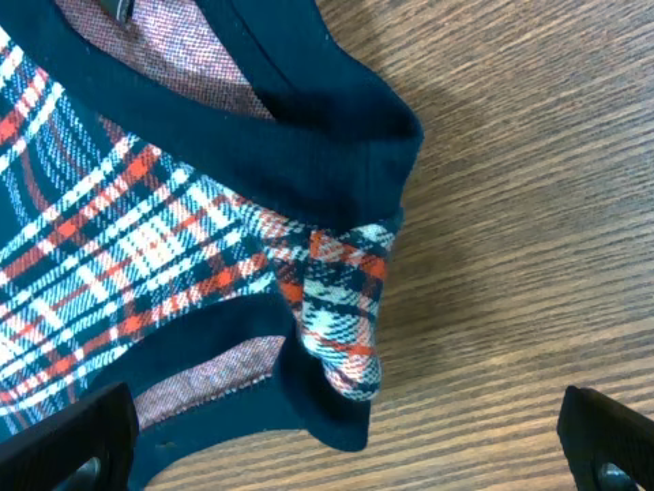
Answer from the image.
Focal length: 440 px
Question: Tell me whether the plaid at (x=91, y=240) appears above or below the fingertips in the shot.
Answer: above

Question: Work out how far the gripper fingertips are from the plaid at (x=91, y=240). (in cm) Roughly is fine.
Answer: 10 centimetres

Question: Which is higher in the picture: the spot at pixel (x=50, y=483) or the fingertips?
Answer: the fingertips

